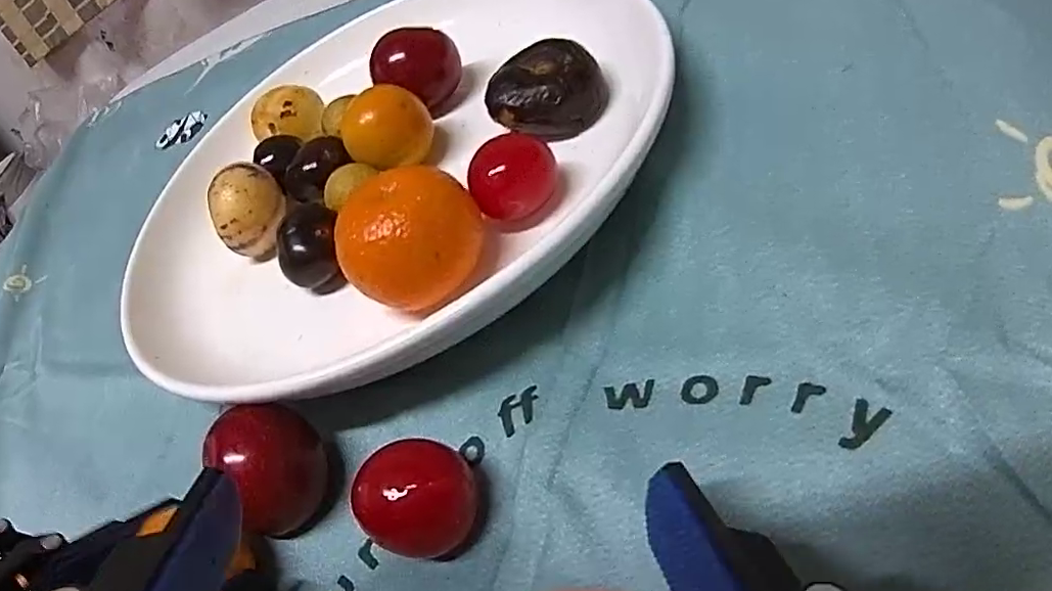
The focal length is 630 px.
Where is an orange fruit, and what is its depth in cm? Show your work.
Position in the image: (412, 229)
Edges: (368, 294), (451, 177)
Size in the image = sqrt((451 - 368)**2 + (294 - 177)**2) = 143 px
Real size ~ 4.3 cm
Distance from the camera = focal length * real size / size in the image = 630 * 4.3 / 143 = 18.9 cm
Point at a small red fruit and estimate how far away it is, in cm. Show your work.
Position in the image: (412, 488)
Edges: (351, 498), (477, 498)
Size in the image = 477 - 351 = 126 px
Real size ~ 3.2 cm
Distance from the camera = focal length * real size / size in the image = 630 * 3.2 / 126 = 16.0 cm
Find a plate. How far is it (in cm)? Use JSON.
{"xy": [213, 326], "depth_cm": 25.3}
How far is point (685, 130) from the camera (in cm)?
19.9
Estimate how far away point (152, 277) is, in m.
0.27
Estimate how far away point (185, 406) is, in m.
0.24
